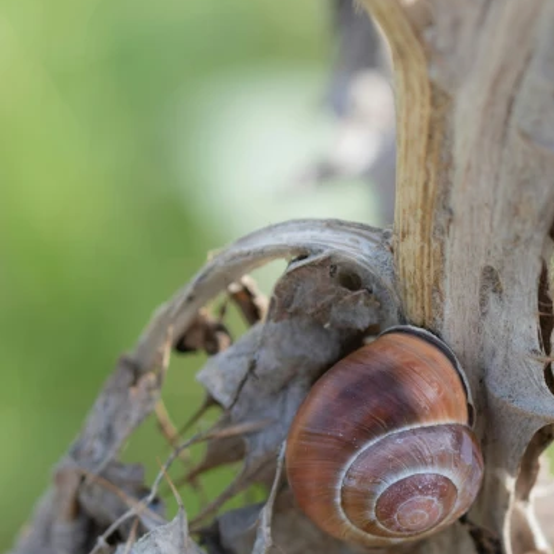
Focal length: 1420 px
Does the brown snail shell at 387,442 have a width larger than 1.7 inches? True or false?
false
